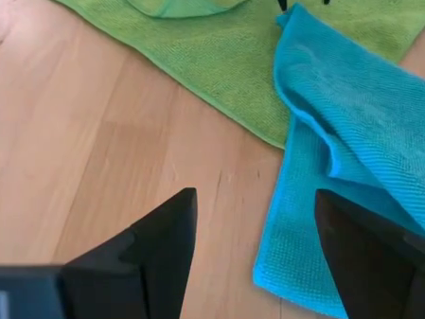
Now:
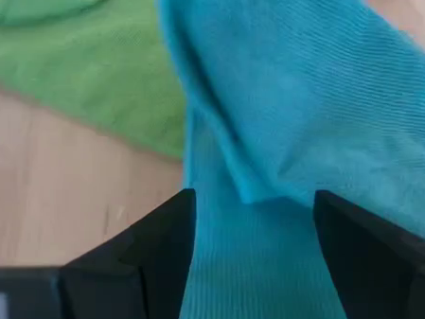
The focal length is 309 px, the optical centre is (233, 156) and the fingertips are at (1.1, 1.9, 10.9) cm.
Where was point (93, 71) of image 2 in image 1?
[220, 69]
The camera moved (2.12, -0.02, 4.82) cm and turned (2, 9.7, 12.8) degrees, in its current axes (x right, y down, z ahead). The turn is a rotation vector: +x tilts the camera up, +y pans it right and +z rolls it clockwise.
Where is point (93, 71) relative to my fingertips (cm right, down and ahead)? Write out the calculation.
Same point in image 1: (220, 69)
Lens distortion: small
Corrected for the turn = (220, 69) rotated by (-2, -9.7, -12.8) degrees = (149, 89)
Parallax in x = 149 - 93 = 56 px
Pixels from centre = 149 - 233 = -84 px
Depth = (focal length · move right - pixels from centre · move ahead) / parallax = (309 · 2.12 - (-84) · 4.82) / 56 = (655.08 - (-404.88)) / 56 = 1059.96 / 56 = 18.9 cm
Right of the camera = (x - centre x) · depth / focal length = (93 - 233) · 18.9 / 309 = -8.6 cm
Down from the camera = (y - centre y) · depth / focal length = (71 - 156) · 18.9 / 309 = -5.2 cm
Offset = (right, down, depth) - fingertips = (-8.6, -5.2, 18.9) - (1.1, 1.9, 10.9) = (-9.7, -7.1, 8.0) cm
Would the fingertips close on that exact spot? no
